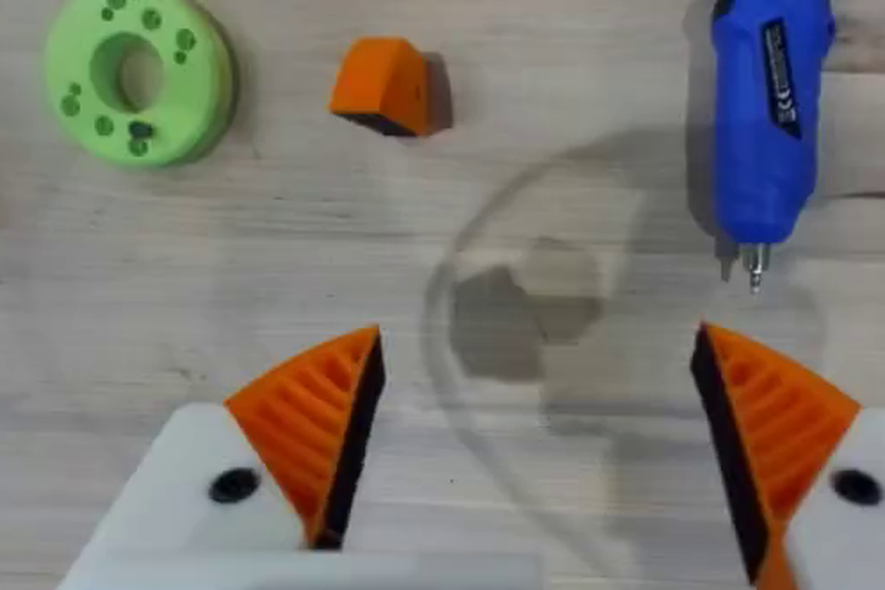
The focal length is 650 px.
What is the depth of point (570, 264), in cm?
34.3
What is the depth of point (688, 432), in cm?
35.4
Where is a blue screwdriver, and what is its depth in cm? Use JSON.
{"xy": [773, 34], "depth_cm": 28.0}
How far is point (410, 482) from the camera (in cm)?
36.6
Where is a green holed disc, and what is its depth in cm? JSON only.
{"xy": [162, 134], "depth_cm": 32.2}
